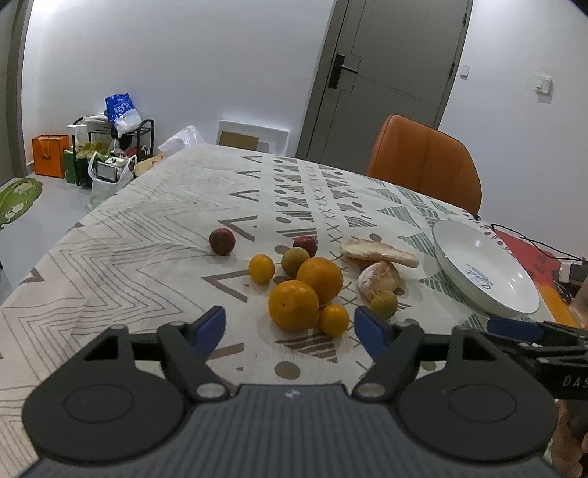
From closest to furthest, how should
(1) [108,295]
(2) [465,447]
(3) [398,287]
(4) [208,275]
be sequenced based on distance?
(2) [465,447], (1) [108,295], (4) [208,275], (3) [398,287]

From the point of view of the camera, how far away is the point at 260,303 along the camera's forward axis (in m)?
0.23

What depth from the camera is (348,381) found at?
0.588 ft

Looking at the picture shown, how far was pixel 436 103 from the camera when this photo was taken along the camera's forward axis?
4.860 ft

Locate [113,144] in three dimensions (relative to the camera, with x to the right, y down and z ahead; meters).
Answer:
(-1.201, -0.684, 1.467)

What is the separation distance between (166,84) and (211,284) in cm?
179.4

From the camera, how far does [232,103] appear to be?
1537 millimetres

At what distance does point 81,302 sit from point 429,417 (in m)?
0.24

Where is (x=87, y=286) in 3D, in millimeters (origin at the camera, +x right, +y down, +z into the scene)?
(-174, 35, 184)

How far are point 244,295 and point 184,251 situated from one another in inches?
3.02

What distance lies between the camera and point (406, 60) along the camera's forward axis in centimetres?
133.7

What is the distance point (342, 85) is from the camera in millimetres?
1467

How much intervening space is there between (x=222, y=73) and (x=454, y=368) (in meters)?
1.82

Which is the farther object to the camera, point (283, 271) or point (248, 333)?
point (283, 271)

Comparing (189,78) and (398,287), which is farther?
(189,78)

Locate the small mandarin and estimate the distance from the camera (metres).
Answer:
[333, 319], 0.205 metres

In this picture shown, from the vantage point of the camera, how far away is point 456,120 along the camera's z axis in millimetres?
1370

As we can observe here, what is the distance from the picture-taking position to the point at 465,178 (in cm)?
80.7
